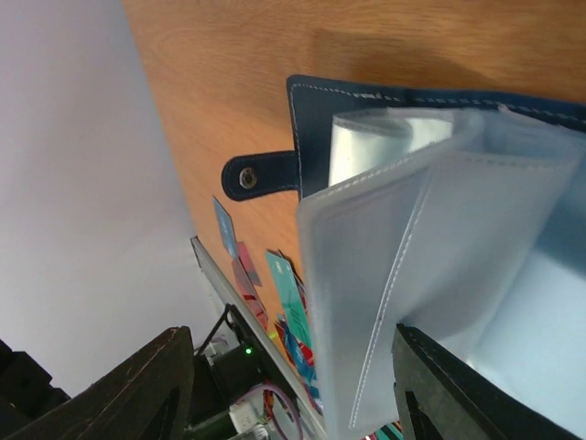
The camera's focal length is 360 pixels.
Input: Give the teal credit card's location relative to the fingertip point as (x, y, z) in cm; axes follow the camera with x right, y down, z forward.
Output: (-0.8, 1.1, 20.7)
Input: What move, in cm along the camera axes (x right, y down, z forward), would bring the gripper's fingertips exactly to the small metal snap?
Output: (-2.0, -5.4, 7.1)
